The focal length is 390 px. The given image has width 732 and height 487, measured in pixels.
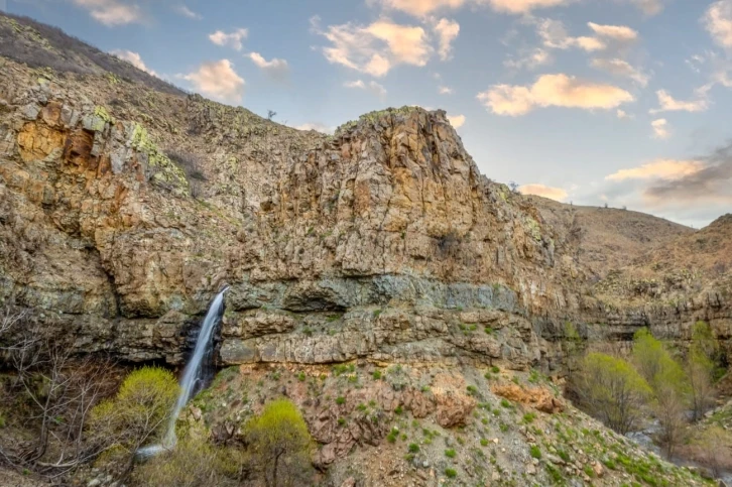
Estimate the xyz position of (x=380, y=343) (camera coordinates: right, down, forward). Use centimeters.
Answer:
(113, 769, 3036)

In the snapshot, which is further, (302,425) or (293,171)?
(293,171)

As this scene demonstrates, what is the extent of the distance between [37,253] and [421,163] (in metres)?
37.9

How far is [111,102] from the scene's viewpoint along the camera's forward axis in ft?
247

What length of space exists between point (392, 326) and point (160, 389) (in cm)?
1909

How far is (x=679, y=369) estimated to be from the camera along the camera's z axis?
5116 centimetres

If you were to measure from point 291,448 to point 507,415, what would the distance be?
49.0 ft

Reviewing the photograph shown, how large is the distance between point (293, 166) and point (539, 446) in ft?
109

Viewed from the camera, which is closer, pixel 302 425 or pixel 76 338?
pixel 302 425

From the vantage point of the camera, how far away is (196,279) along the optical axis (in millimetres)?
42500

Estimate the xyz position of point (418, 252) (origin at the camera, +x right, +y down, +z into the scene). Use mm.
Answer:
(4615, 791, 34344)

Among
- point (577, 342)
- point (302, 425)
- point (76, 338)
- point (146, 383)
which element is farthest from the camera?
point (577, 342)

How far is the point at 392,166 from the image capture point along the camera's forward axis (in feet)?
122

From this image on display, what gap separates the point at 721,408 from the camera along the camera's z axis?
153 feet

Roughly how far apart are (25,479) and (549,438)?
30.0m

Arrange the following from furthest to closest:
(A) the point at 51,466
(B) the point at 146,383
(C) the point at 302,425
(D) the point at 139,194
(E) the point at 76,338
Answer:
1. (D) the point at 139,194
2. (E) the point at 76,338
3. (B) the point at 146,383
4. (C) the point at 302,425
5. (A) the point at 51,466

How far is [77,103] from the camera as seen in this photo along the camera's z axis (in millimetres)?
45969

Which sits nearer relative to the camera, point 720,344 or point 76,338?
point 76,338

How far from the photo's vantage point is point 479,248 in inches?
1474

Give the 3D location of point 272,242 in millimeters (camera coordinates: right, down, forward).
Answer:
(-9086, -98, 38375)

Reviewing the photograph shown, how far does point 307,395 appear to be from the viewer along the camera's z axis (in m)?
29.2

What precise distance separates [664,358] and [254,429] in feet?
177

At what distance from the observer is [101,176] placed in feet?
146
